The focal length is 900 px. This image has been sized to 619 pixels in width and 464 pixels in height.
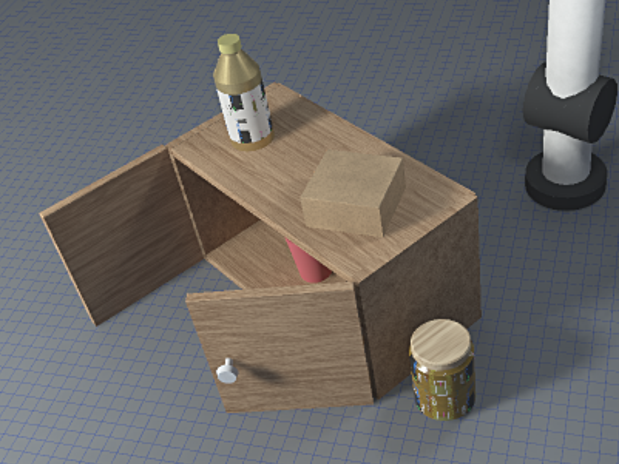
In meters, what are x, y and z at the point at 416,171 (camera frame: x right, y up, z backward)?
(0.144, 0.081, -1.219)

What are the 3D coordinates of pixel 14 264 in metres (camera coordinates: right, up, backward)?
(-0.504, -0.056, -1.569)

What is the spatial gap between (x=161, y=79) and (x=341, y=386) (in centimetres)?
98.1

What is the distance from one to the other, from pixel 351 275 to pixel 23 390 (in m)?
0.57

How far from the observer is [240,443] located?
1.22 m

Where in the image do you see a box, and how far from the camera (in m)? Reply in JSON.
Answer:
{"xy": [354, 193], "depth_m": 1.125}

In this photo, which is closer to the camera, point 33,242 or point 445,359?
point 445,359

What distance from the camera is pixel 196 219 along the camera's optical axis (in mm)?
1441

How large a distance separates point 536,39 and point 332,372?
97.8 centimetres

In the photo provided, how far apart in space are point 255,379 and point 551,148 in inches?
23.72

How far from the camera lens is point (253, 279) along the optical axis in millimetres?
1428

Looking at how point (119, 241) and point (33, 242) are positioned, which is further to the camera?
point (33, 242)

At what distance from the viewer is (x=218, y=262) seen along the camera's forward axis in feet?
4.82

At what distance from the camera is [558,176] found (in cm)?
144.5

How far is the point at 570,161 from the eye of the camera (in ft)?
4.65

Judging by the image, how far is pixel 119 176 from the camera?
1.32m

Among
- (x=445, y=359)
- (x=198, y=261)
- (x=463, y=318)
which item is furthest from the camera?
(x=198, y=261)

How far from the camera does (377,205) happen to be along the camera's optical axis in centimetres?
110.1
